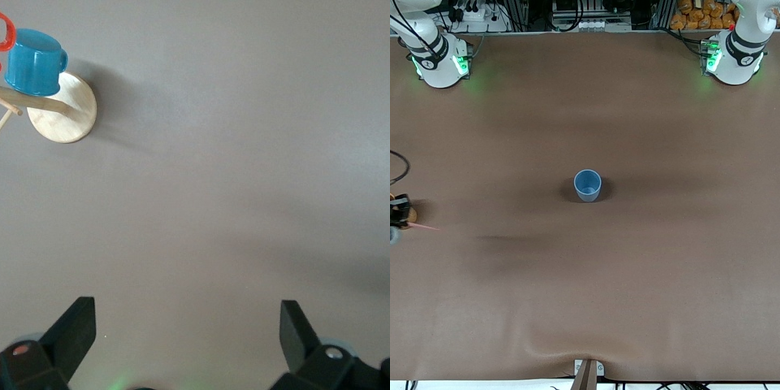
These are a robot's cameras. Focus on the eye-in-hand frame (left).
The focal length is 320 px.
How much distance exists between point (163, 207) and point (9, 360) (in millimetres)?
524

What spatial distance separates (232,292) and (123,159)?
34.9 cm

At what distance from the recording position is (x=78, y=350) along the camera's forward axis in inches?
5.42

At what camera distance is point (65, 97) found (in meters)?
0.59

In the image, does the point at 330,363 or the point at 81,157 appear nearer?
the point at 330,363

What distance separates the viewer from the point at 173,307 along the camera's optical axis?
66.4cm

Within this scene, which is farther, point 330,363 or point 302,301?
point 302,301

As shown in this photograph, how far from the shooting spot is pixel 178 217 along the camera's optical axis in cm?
63.0

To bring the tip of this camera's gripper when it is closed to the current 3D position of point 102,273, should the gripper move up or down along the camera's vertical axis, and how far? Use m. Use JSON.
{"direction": "down", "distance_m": 0.102}

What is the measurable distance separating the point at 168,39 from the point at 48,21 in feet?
0.73

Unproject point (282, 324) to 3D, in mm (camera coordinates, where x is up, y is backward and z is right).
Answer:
(-64, -153, 43)

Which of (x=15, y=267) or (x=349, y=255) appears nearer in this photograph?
(x=349, y=255)

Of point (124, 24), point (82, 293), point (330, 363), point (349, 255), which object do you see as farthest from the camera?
point (82, 293)

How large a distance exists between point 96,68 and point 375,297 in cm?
71.4

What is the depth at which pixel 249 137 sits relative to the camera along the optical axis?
593mm

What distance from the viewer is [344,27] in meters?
0.55

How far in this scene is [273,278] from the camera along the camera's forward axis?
637 mm

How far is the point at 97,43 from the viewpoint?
1.921 feet

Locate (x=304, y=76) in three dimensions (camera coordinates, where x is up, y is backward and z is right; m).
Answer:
(0.216, -0.567, 0.200)

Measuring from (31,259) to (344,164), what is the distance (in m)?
0.66

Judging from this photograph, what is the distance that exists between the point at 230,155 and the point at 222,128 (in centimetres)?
5.2

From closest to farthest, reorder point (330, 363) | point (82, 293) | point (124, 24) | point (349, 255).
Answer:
point (330, 363) < point (124, 24) < point (349, 255) < point (82, 293)

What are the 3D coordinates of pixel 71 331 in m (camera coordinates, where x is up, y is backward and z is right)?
(-0.055, -0.129, -0.050)

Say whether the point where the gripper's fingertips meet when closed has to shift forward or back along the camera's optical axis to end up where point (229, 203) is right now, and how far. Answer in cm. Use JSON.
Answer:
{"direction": "forward", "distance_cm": 45.4}

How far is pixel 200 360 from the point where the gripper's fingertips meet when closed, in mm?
598

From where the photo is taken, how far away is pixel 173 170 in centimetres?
61.5

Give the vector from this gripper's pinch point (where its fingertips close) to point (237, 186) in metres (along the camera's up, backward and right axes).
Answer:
(0.079, -0.447, 0.087)
